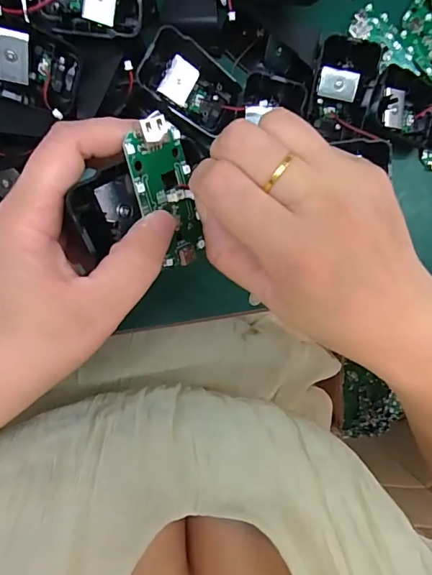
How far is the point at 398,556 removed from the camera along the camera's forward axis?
0.183 m

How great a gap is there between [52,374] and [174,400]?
7.3 centimetres

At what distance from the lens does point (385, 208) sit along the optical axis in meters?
0.172

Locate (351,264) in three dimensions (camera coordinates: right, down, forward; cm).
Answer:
(5.0, -0.8, 16.0)

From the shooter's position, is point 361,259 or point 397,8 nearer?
point 361,259

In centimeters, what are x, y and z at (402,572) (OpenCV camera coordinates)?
(7.6, 11.7, 17.7)

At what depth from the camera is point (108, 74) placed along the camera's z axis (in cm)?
26.6

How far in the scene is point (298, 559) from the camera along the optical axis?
0.157 metres

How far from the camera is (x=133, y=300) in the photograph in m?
0.168

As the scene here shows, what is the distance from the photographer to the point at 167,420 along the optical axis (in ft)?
0.671

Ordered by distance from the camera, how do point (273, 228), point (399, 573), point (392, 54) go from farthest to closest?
point (392, 54), point (399, 573), point (273, 228)

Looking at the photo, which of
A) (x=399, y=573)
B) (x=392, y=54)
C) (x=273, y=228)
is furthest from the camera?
(x=392, y=54)

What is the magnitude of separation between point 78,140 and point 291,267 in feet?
0.304

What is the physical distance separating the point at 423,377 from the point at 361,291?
0.194ft

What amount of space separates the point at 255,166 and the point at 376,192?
5.0 centimetres

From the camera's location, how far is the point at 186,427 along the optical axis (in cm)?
20.1

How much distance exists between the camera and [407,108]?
1.097ft

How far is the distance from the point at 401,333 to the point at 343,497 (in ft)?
0.265

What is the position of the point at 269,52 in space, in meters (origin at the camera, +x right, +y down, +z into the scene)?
(0.040, -0.173, 0.318)

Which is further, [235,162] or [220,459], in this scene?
[220,459]

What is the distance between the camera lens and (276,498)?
17.6cm

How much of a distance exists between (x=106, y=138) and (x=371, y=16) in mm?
271

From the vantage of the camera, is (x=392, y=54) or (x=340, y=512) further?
(x=392, y=54)
